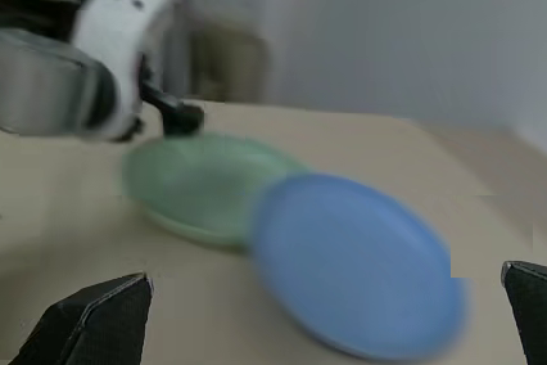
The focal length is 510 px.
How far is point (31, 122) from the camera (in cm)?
28.8
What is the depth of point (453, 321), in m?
0.394
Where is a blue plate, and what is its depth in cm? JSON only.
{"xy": [379, 249], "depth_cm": 46.1}
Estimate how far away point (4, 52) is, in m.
0.256
